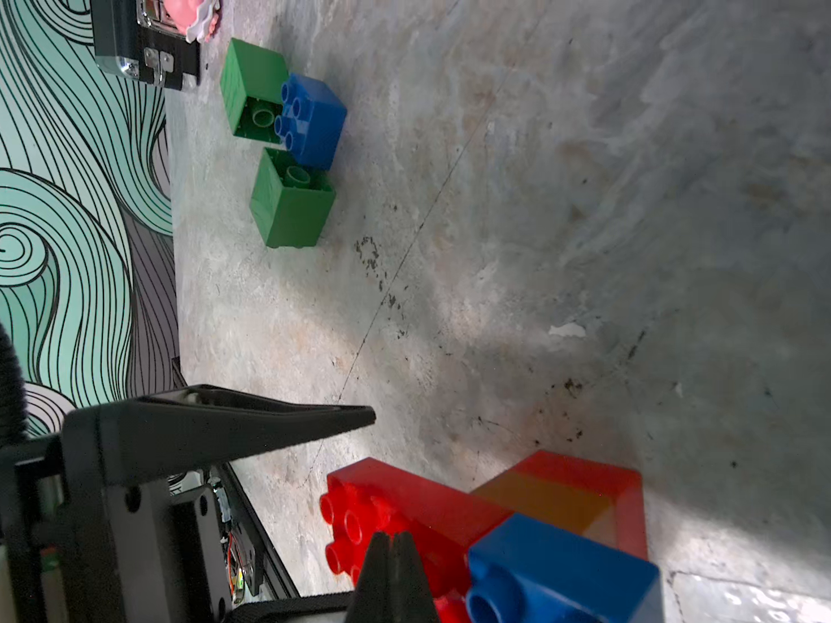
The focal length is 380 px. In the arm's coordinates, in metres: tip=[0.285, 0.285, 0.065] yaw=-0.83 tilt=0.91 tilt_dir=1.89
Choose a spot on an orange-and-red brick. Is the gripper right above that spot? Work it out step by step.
Orange-and-red brick: pixel (564, 499)
Where the gripper would land: (526, 470)
Offset right in the image ≈ 0.025 m
Offset up in the image ≈ 0.010 m, ignoring height (the point only appears below the landing spot because of the viewpoint)
Image right, in the arm's axes = (cos(yaw), sin(yaw)) = (cos(-0.83), sin(-0.83)) = (0.675, -0.738)
Image up, in the arm's axes = (-sin(yaw), cos(yaw)) = (0.738, 0.675)
Move = offset right · image right + offset up · image up = 0.025 · (0.675, -0.738) + 0.010 · (0.738, 0.675) = (0.024, -0.012) m
New position = tip + move = (0.285, 0.285) + (0.024, -0.012) = (0.309, 0.273) m
Length of the move = √(0.024² + (-0.012)²) = 0.027 m
Lined up (within 0.02 m)? 0.027 ≥ 0.02, so no
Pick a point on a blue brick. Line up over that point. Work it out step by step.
Blue brick: pixel (564, 586)
Where the gripper would land: (526, 470)
Offset right in the image ≈ 0.040 m
Offset up in the image ≈ 0.012 m, ignoring height (the point only appears below the landing spot because of the viewpoint)
Image right, in the arm's axes = (cos(yaw), sin(yaw)) = (cos(-0.83), sin(-0.83)) = (0.675, -0.738)
Image up, in the arm's axes = (-sin(yaw), cos(yaw)) = (0.738, 0.675)
Move = offset right · image right + offset up · image up = 0.040 · (0.675, -0.738) + 0.012 · (0.738, 0.675) = (0.036, -0.021) m
New position = tip + move = (0.285, 0.285) + (0.036, -0.021) = (0.321, 0.264) m
Length of the move = √(0.036² + (-0.021)²) = 0.042 m
Lined up already (within 0.02 m)? 0.042 ≥ 0.02, so no
